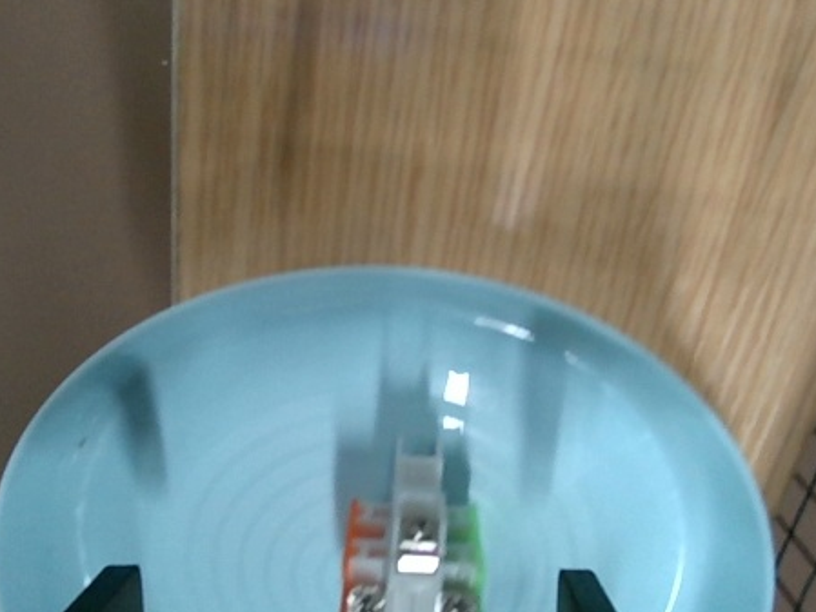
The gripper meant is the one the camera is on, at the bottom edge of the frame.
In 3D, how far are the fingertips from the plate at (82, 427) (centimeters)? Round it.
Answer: 7
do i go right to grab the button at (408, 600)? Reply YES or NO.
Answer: YES
